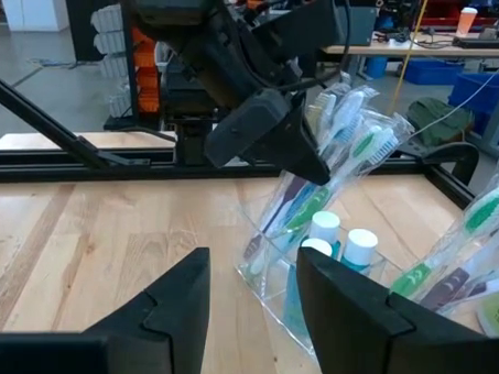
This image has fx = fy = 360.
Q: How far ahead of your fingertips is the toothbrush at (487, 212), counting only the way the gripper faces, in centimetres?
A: ~6.3 cm
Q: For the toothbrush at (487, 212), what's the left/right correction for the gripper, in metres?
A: 0.120 m to the right
